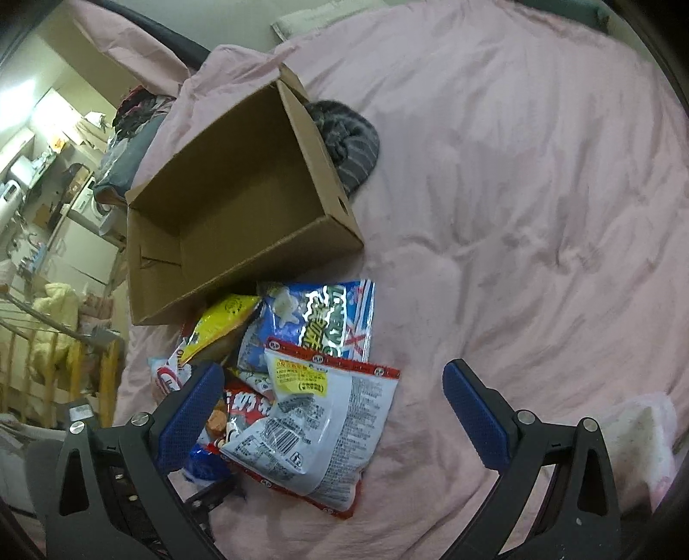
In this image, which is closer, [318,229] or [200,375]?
[200,375]

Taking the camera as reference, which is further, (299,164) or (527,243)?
(299,164)

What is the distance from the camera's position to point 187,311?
253mm

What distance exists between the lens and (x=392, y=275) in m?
0.238

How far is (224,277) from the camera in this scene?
0.667 feet

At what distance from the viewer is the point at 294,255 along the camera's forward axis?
214 millimetres

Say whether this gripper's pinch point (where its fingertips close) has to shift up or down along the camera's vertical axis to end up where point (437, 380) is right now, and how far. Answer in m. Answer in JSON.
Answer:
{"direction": "down", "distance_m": 0.034}

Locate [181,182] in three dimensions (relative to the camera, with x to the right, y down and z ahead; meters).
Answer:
(-0.202, -0.140, 0.292)

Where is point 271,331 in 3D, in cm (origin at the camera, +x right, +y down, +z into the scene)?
(-4.8, 3.5, 20.2)

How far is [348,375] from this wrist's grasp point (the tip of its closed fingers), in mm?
55

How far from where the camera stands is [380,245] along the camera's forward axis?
0.257 m

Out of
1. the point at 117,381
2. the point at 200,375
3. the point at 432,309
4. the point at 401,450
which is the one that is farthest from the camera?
the point at 117,381

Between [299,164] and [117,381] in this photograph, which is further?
[117,381]

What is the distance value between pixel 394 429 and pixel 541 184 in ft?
0.859

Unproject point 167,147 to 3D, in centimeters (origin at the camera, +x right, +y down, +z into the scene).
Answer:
(-44.1, -37.1, 53.1)

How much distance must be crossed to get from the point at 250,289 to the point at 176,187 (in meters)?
0.203

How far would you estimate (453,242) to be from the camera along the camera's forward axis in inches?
8.90

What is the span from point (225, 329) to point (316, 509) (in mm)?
176

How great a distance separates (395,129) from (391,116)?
3.7 cm

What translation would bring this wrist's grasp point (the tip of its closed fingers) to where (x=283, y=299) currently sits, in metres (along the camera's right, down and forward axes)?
(-0.042, -0.026, 0.086)

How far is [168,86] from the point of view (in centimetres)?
66.8

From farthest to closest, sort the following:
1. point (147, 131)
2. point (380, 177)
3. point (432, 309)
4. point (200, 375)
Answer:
point (147, 131)
point (380, 177)
point (432, 309)
point (200, 375)

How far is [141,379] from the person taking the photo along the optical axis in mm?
330

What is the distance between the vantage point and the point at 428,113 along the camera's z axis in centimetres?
29.4

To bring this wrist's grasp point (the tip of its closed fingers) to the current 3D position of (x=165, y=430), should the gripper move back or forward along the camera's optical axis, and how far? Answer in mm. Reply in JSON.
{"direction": "back", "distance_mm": 71}

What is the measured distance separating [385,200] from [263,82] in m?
0.778

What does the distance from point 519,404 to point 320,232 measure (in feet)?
0.644
